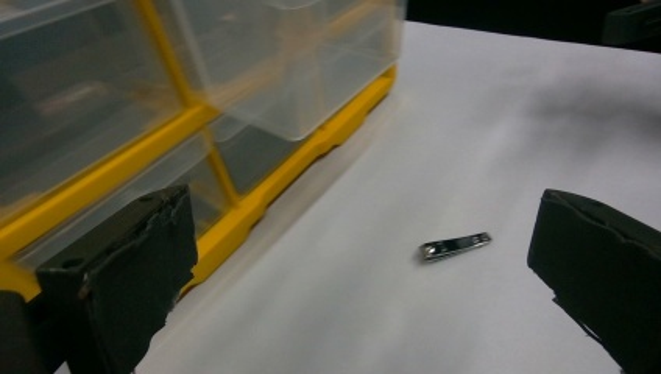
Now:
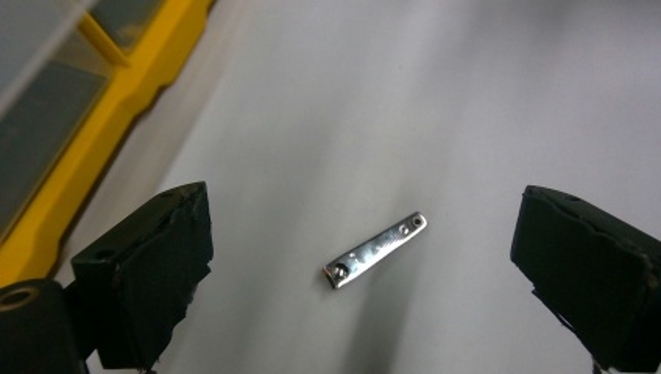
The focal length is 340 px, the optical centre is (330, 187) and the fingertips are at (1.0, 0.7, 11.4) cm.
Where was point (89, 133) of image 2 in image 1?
[296, 156]
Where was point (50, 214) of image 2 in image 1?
[269, 190]
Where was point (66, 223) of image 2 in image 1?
[271, 199]
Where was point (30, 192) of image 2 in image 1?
[264, 176]
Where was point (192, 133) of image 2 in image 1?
[346, 171]
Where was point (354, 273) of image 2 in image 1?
[440, 253]
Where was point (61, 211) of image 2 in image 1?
[272, 191]
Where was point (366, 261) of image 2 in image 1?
[449, 249]
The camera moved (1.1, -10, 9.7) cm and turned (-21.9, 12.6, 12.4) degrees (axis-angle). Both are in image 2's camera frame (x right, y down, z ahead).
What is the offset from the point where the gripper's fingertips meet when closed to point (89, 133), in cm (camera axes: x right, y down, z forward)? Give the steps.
Match in image 1: (296, 156)
Lens distortion: small
Corrected for the turn = (296, 156) rotated by (21.9, -12.6, -12.4) degrees = (185, 27)
Disparity in y = 27 - 133 = -106 px
Pixels from centre = 27 - 187 = -160 px
Depth = (focal length * move down - pixels from centre * move ahead) / disparity = (340 * (-10) - (-160) * 9.7) / (-106) = (-3400 - (-1552)) / (-106) = -1848 / (-106) = 17.4 cm
Right of the camera: about -12.5 cm
Down from the camera: about -2.8 cm
From the fingertips = (right, down, depth) - fingertips = (-12.5, -2.8, 17.4) - (1.0, 0.7, 11.4) = (-13.5, -3.5, 6.0) cm
Would the fingertips close on that exact spot? no
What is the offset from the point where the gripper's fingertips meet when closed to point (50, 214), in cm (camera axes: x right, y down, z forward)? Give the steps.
Match in image 1: (269, 190)
Lens distortion: small
Corrected for the turn = (269, 190) rotated by (21.9, -12.6, -12.4) degrees = (167, 74)
Disparity in y = 74 - 214 = -140 px
Pixels from centre = 74 - 187 = -113 px
Depth = (focal length * move down - pixels from centre * move ahead) / disparity = (340 * (-10) - (-113) * 9.7) / (-140) = (-3400 - (-1096.1)) / (-140) = -2303.9 / (-140) = 16.5 cm
Right of the camera: about -13.8 cm
Down from the camera: about 1.3 cm
From the fingertips = (right, down, depth) - fingertips = (-13.8, 1.3, 16.5) - (1.0, 0.7, 11.4) = (-14.8, 0.6, 5.1) cm
Would the fingertips close on that exact spot? no
